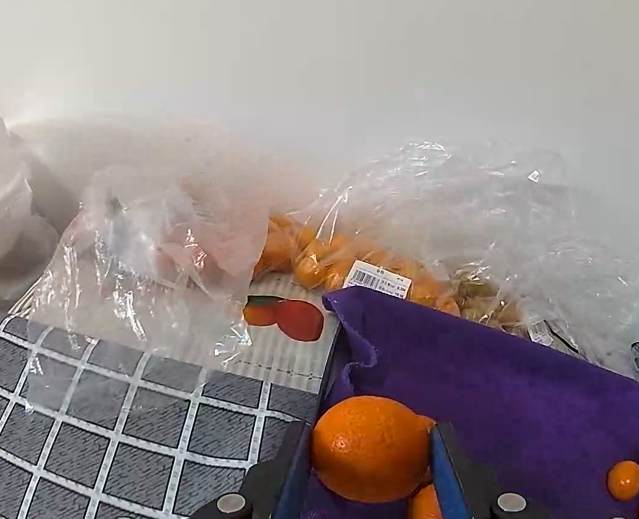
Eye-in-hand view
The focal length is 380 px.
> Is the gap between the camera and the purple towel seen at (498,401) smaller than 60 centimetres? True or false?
true
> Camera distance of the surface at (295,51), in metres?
0.35 metres
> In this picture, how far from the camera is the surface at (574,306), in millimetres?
364 millimetres
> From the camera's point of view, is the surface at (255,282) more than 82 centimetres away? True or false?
false
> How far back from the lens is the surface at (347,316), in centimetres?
26 centimetres
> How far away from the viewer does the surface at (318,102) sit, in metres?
0.38 metres
